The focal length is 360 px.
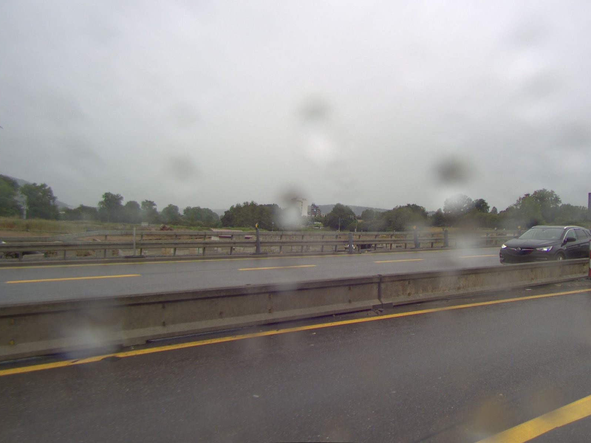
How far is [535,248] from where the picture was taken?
10.7 meters

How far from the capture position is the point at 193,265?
12.2 metres

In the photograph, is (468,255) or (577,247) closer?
(577,247)

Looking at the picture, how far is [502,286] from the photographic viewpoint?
8.38 m

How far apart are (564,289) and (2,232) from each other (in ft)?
39.0

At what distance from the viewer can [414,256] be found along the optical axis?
53.9ft

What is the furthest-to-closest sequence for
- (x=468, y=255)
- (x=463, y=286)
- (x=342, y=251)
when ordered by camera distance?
(x=342, y=251) > (x=468, y=255) > (x=463, y=286)

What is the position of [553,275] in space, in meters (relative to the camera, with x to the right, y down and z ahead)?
(7.35, 1.48, 9.93)

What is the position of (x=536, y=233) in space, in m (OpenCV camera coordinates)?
(7.40, 0.35, 10.75)

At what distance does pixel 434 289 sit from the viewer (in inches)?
286

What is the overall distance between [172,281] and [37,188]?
3300 millimetres

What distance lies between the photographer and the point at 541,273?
9395 millimetres

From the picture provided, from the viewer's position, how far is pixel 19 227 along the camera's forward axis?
303 inches

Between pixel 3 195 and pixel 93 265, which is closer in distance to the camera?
pixel 3 195

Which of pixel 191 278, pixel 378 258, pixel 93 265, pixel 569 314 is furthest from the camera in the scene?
pixel 378 258

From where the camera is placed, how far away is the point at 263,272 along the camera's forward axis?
415 inches

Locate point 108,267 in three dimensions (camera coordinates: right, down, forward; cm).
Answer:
(-584, 138, 1172)

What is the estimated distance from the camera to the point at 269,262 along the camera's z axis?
1325cm

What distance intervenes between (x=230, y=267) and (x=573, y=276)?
10.3m

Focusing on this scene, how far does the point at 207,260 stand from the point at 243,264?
1.83 metres

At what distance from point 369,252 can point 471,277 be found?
9.99 meters

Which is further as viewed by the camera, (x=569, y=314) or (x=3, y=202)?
(x=569, y=314)

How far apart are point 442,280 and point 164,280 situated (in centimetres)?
649
